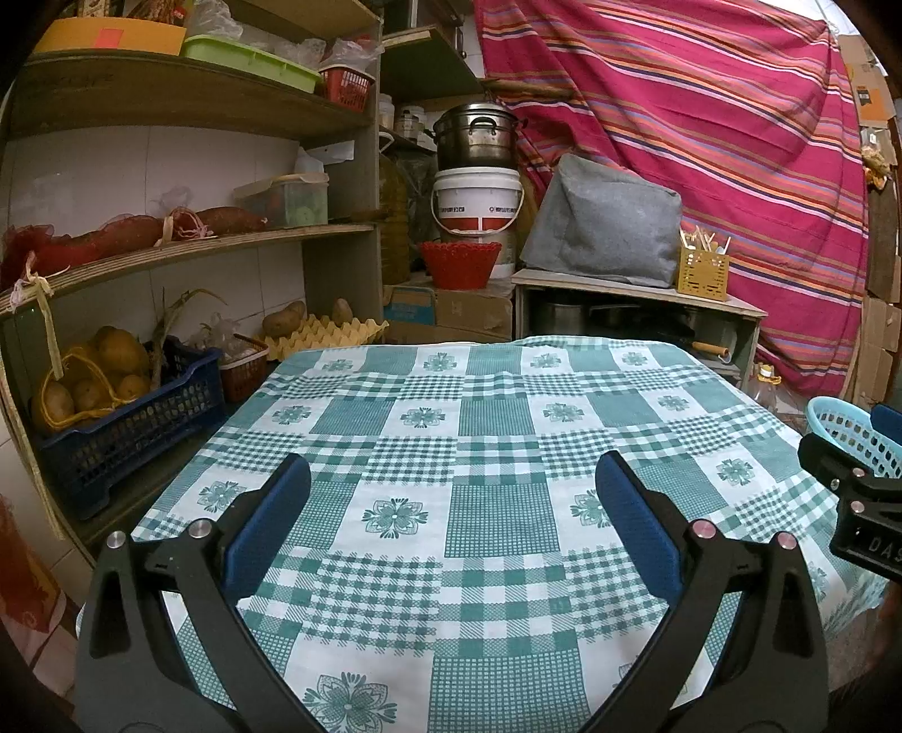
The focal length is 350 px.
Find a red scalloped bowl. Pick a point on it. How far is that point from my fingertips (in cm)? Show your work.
Where the fingertips would meet: pixel (450, 449), depth ≈ 13.1 cm
Red scalloped bowl: pixel (460, 264), depth ≈ 88.9 cm
Ahead = object depth - fingertip depth = 88.9 - 13.1 = 75.8 cm
Right of the fingertips ≈ 2.5 cm
Down from the fingertips ≈ -28.1 cm
Straight-line distance = sqrt(ahead^2 + right^2 + down^2) = sqrt(75.8^2 + 2.5^2 + (-28.1)^2) = 80.9 cm
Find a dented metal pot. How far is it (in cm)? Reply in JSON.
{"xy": [477, 136], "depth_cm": 92.5}
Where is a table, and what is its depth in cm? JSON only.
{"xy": [496, 406], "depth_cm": 39.8}
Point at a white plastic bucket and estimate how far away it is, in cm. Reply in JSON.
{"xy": [478, 201], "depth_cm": 100.3}
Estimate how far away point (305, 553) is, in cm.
19.8
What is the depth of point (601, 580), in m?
0.174
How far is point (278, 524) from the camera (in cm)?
7.9
